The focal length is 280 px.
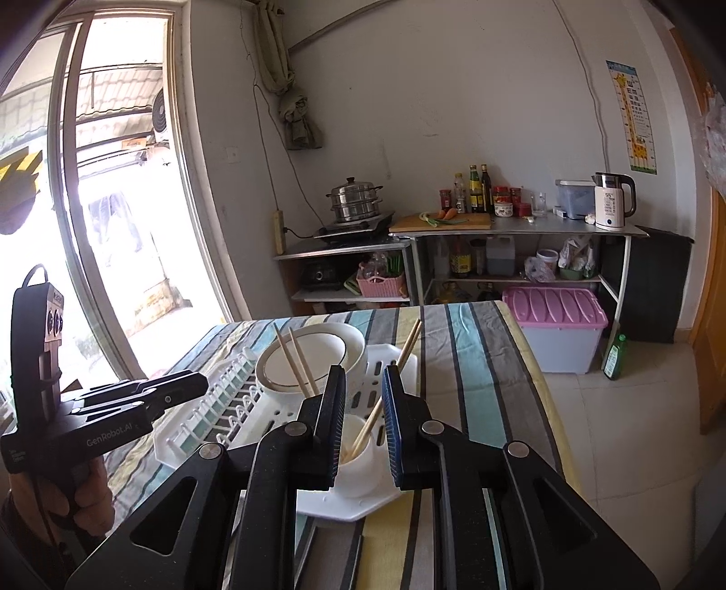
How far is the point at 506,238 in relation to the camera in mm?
1256

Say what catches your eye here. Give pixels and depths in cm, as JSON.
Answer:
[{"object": "white round utensil cup", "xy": [359, 447], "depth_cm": 23.4}]

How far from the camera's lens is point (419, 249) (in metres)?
1.218

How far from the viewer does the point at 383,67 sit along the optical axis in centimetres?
117.5

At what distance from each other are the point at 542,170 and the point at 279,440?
1.608 meters

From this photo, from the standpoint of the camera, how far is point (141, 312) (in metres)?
2.841

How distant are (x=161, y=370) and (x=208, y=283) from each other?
4.430ft

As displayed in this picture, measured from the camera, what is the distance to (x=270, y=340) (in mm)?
579

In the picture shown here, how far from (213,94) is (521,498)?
1.573m

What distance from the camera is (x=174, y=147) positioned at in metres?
0.964

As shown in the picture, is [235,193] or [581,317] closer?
[581,317]

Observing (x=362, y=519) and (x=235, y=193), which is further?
(x=235, y=193)

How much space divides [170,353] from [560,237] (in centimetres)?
319.5

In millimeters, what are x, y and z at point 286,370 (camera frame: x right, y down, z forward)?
(-100, 88, 359)

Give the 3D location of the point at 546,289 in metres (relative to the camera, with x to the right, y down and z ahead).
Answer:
(0.987, -0.081, 1.245)

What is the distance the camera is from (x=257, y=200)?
1.295 meters

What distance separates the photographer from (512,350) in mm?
392

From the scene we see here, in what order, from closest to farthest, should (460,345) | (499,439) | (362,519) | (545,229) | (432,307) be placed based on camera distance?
(362,519) < (499,439) < (460,345) < (432,307) < (545,229)
